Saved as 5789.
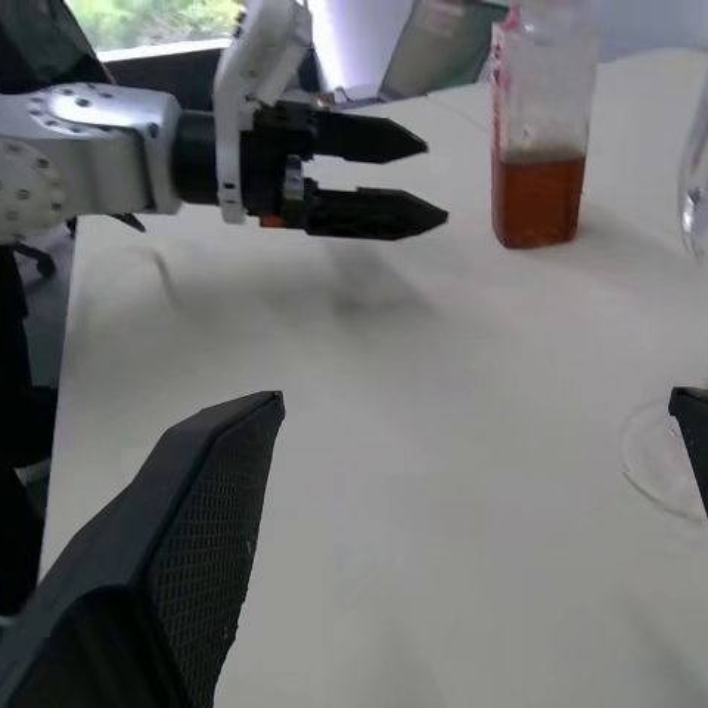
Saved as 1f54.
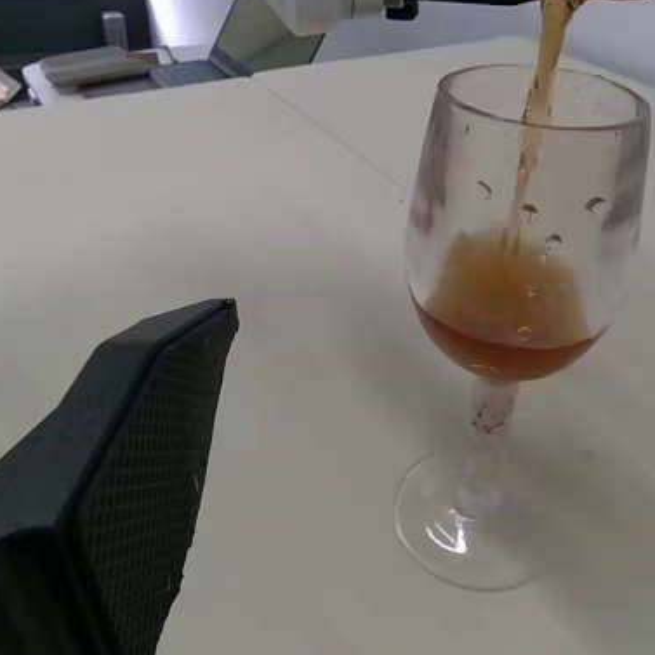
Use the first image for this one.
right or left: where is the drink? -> Right
